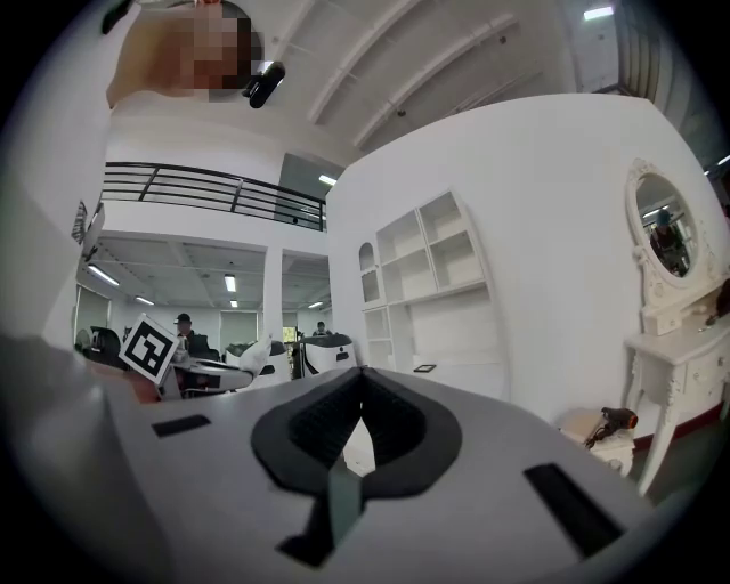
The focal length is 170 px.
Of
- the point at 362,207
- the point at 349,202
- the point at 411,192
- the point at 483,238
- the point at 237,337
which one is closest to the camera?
the point at 483,238

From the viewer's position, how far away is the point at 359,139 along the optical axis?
12.931 feet

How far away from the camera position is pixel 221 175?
6.469 ft

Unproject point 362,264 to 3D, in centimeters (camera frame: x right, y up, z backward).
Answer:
(-2.6, 20.7, -150.1)

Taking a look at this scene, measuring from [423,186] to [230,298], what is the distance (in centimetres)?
579.6

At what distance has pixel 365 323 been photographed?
1428 millimetres

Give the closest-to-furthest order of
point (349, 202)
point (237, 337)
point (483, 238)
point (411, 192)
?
point (483, 238) < point (411, 192) < point (349, 202) < point (237, 337)

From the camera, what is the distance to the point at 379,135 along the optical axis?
379.9 centimetres

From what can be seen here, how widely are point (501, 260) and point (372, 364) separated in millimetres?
1219

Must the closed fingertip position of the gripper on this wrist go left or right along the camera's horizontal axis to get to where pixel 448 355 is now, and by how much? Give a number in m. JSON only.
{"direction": "right", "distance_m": 0.607}

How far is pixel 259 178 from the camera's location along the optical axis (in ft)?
8.513

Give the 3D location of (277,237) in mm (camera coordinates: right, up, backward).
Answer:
(-1264, 721, -2290)

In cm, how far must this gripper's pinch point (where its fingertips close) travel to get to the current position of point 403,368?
126.5

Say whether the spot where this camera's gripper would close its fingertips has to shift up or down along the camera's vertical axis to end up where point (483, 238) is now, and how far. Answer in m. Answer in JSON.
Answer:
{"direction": "up", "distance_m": 0.383}

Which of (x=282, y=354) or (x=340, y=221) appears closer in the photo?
(x=282, y=354)

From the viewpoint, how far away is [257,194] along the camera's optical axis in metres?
2.444

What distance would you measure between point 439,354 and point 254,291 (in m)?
4.795

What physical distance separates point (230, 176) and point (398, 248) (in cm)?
291.0

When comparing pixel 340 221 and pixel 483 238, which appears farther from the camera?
pixel 340 221

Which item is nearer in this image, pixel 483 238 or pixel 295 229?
pixel 483 238

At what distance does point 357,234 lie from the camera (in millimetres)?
2101

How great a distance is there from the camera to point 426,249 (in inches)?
42.61

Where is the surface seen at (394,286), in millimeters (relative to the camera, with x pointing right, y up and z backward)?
(236, 6, -1383)

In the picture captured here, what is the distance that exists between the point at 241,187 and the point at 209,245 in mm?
1052

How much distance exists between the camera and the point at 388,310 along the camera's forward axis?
1.256m

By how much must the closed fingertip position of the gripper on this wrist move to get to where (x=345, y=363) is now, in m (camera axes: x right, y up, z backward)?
(-0.201, -0.734, -1.589)

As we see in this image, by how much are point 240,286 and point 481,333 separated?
16.043 ft
